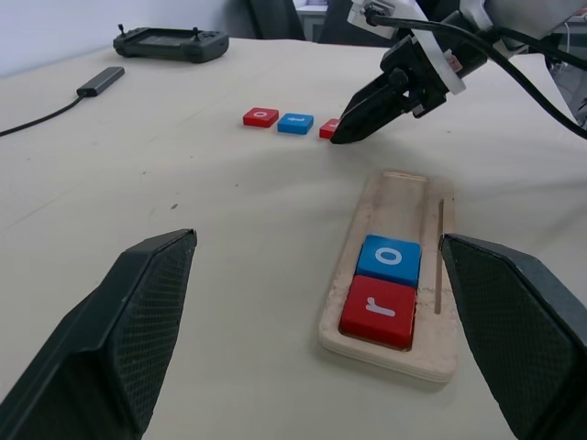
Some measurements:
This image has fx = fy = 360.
Prompt: Hey, how wide's the blue block at (388, 258)?
Options: 19 centimetres | 6 centimetres | 10 centimetres | 3 centimetres
Response: 3 centimetres

Prompt: Teleop here, how wide is the red block at (380, 307) so I can set the jaws?
Options: 2 centimetres | 1 centimetre | 3 centimetres
Response: 3 centimetres

Prompt: Need the closer of the blue block at (388, 258) and the red block at (380, 307) to the camera.
Options: the blue block | the red block
Response: the red block

